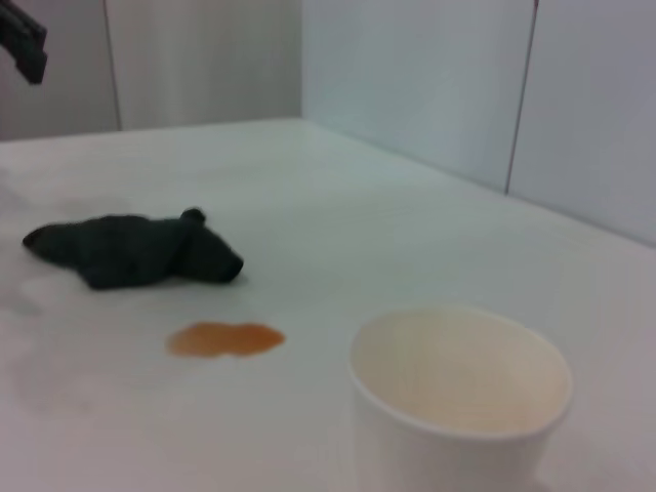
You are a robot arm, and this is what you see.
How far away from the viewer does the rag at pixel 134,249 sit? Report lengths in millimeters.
Estimated at 389 millimeters.
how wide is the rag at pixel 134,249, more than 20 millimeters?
Yes
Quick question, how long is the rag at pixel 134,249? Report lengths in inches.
I'd guess 5.3 inches.
